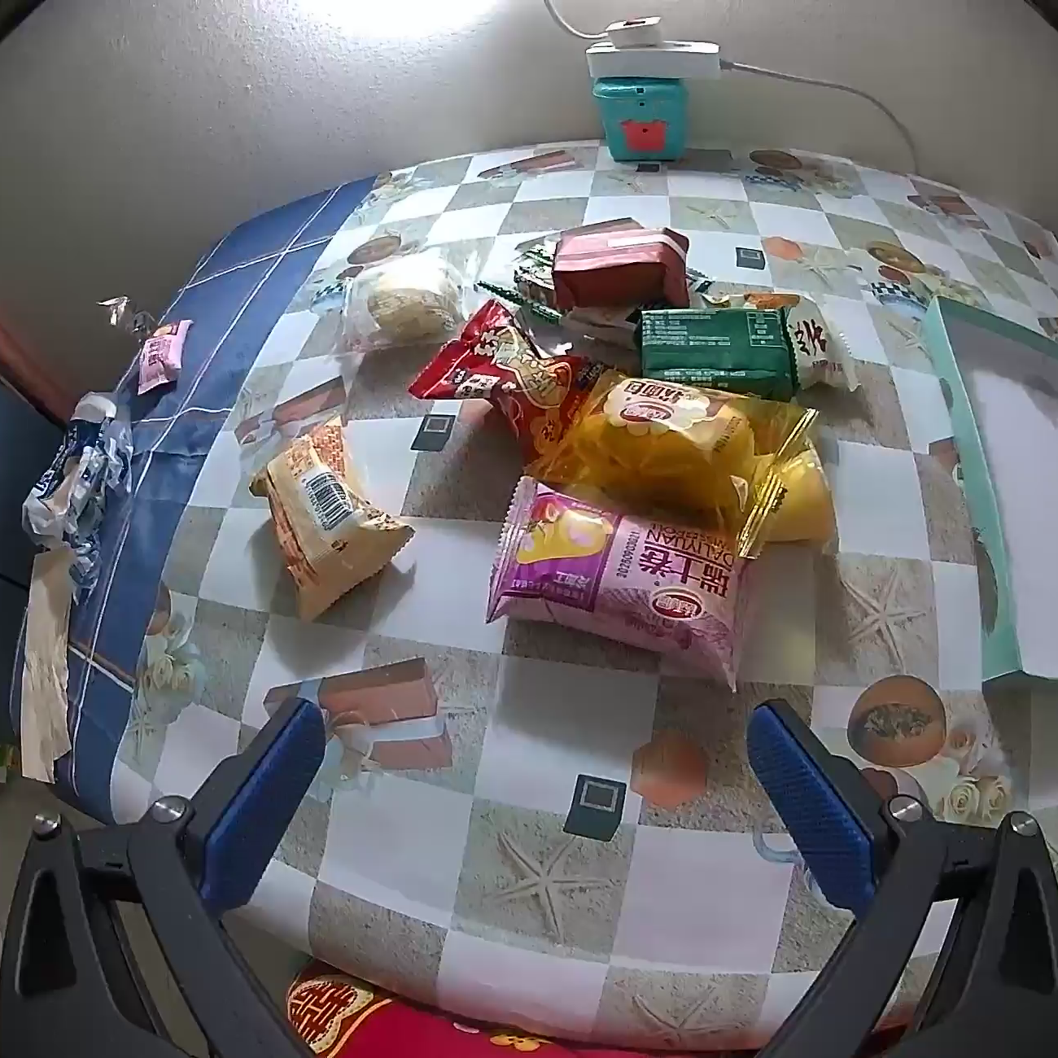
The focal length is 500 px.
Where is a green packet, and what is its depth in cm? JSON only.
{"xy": [719, 355], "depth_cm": 19.9}
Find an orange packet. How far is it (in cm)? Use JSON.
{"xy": [329, 518], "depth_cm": 21.3}
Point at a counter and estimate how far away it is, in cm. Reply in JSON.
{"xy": [455, 855], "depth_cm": 17.6}
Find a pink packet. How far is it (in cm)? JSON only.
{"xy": [618, 583], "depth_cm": 17.2}
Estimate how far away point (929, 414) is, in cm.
20.5
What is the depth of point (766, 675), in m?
0.182
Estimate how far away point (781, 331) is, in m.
0.191
